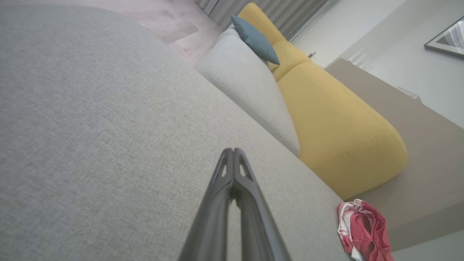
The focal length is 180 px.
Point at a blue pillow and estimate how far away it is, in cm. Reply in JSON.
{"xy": [255, 40], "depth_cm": 155.1}
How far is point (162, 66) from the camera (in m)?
0.31
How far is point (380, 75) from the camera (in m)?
1.54
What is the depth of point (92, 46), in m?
0.23
